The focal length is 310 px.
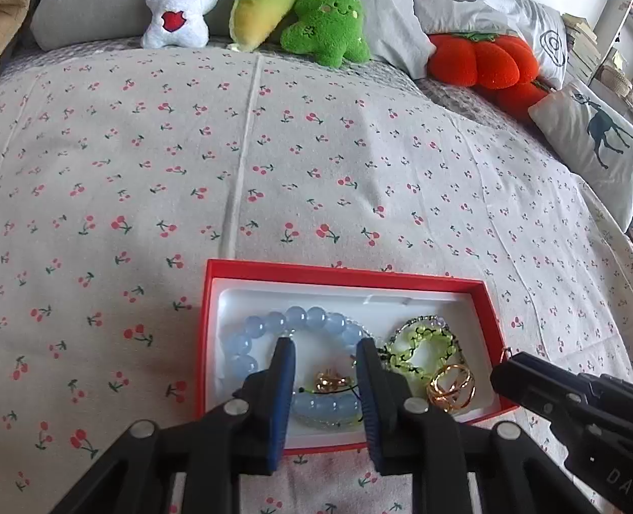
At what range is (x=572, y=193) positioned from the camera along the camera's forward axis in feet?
1.37

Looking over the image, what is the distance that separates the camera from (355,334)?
15.9cm

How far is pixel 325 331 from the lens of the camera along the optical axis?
160mm

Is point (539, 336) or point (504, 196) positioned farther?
point (504, 196)

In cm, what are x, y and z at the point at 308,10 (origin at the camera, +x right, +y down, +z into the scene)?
(-1.6, -40.7, 39.3)

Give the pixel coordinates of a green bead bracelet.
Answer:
(419,352)

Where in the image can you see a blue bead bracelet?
(256, 332)

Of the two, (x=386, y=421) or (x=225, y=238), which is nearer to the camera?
(x=386, y=421)

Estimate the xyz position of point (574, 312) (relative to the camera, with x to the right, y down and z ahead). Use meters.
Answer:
(0.322, 0.065, 0.285)

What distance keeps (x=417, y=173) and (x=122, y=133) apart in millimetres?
311

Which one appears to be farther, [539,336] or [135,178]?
[539,336]

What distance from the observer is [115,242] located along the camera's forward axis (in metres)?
0.18

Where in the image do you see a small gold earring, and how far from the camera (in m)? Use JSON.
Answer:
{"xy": [330, 383], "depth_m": 0.142}

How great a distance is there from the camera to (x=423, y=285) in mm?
183

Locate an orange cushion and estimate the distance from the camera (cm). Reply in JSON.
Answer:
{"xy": [480, 61], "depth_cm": 54.8}

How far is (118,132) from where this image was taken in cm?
23.8

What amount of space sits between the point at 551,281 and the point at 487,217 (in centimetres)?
12.0

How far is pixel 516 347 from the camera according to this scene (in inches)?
9.21

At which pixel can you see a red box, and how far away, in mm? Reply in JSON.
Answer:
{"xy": [338, 274], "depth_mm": 165}

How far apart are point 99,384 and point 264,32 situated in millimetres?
516

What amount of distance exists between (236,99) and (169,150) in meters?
0.09

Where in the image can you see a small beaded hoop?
(507,353)

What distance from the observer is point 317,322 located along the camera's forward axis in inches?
6.16
